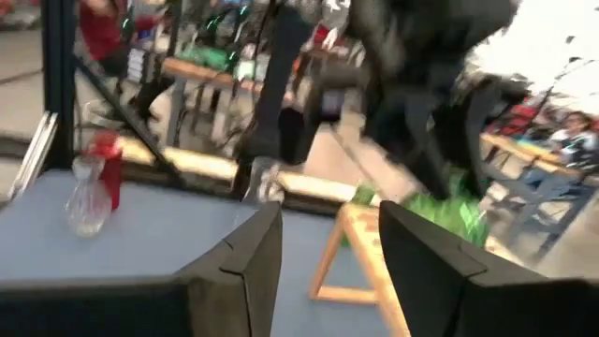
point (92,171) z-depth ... 0.44 m
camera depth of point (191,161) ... 0.76 m
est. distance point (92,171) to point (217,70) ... 1.55 m
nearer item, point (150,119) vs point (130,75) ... point (130,75)
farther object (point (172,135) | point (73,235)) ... point (172,135)
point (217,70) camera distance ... 1.86 m
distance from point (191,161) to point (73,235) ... 0.33 m
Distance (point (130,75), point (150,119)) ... 0.53 m
